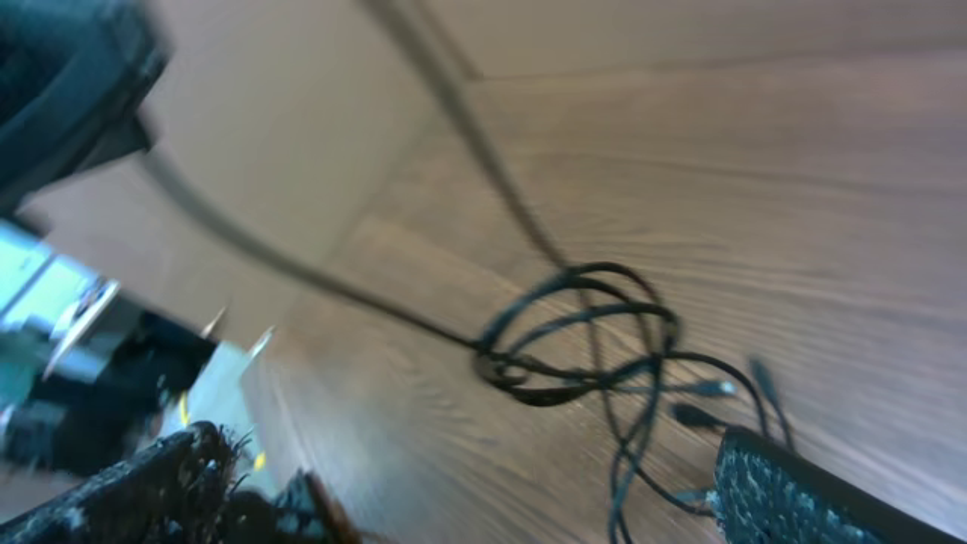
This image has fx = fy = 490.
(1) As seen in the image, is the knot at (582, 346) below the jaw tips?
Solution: No.
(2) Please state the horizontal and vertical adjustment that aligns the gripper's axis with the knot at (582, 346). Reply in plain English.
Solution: Go 104 mm right and 213 mm down.
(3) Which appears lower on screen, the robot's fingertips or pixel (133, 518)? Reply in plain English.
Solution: Pixel (133, 518) is lower in the picture.
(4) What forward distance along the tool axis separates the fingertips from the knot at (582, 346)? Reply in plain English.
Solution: That'd be 359 mm.
